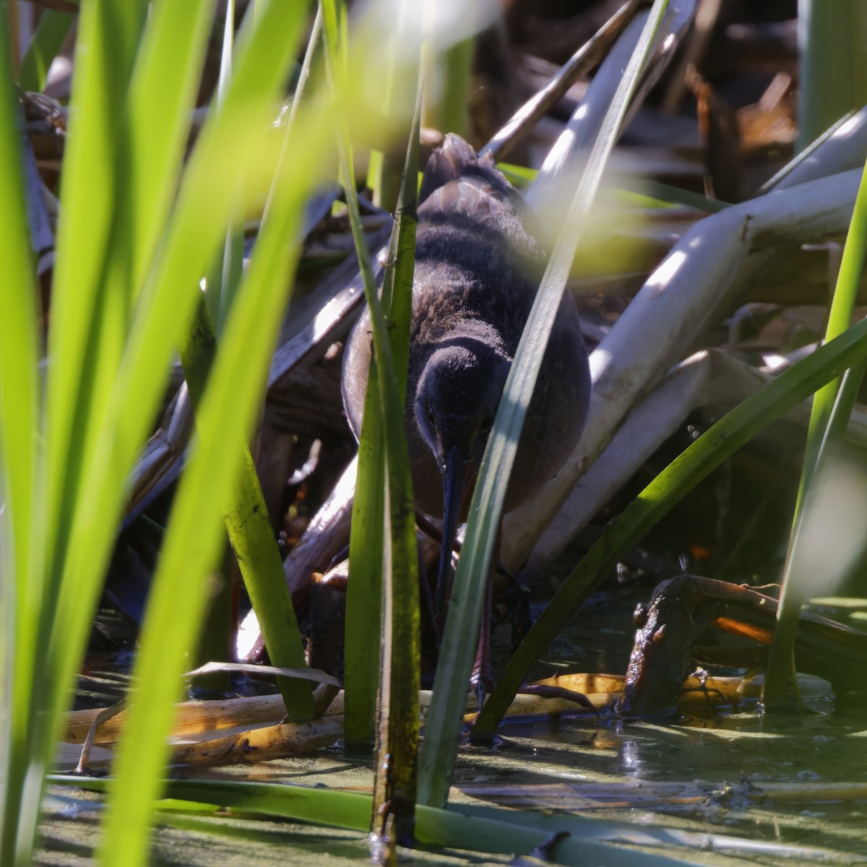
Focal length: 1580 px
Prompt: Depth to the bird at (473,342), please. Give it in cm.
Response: 38.2 cm.

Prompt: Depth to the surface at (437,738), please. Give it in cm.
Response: 24.5 cm.

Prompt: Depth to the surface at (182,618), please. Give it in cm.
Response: 19.5 cm.

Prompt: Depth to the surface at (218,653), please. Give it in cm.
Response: 33.1 cm.

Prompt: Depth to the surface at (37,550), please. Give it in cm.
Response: 20.9 cm.

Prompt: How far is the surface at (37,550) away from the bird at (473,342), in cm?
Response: 18.8 cm.

